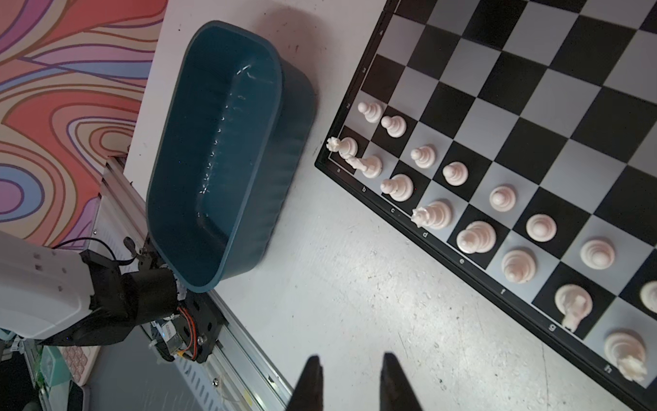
Query: Give a pixel on a teal tray, and its distance along the optical axis in millimetres.
Result: <222, 150>, 421mm
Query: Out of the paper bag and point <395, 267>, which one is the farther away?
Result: Not found
Query: At what distance from the camera does point <27, 11> appear?
Result: 468mm
Query: Check which of point <399, 42> and point <328, 385> is farther from the camera.
Result: Point <328, 385>
